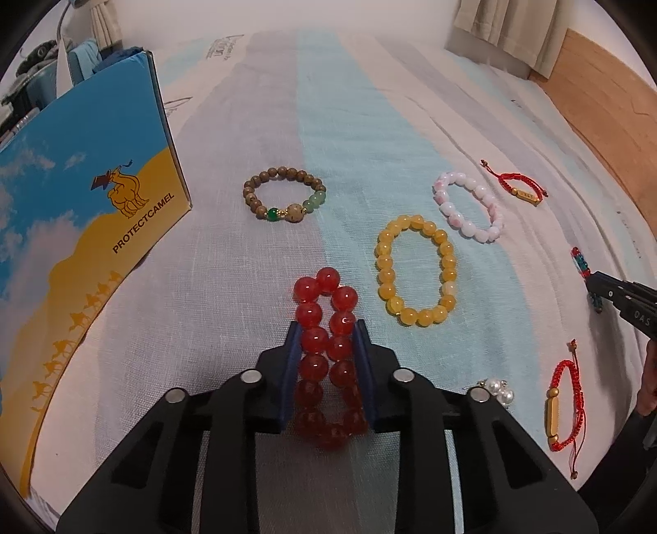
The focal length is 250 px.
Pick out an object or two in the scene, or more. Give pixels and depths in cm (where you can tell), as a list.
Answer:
- yellow bracelet [415,271]
- blue-and-yellow box [82,206]
- red bead bracelet [325,329]
- wooden bracelet [283,199]
- striped bedsheet [370,123]: 26.3 cm

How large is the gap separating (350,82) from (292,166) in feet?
1.031

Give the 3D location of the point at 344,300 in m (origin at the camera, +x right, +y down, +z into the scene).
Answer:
(0.010, 0.016, 0.131)

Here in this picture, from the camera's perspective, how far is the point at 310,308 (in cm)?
12.7

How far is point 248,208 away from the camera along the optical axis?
16.7 cm

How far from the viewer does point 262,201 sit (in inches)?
6.80

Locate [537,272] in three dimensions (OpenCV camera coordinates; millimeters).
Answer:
(182, 2, 161)

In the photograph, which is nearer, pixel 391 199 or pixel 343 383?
pixel 343 383

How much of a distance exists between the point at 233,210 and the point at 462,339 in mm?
172

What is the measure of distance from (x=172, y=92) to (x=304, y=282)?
1.675 ft

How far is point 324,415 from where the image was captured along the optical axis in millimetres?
106

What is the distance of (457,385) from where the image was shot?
4.59 inches

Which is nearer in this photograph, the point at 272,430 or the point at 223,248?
the point at 272,430

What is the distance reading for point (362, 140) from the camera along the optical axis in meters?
0.235

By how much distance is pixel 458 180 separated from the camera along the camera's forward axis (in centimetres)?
20.2

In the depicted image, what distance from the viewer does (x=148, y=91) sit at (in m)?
0.082

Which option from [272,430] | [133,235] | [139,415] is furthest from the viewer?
[133,235]

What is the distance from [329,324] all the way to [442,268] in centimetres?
8.5
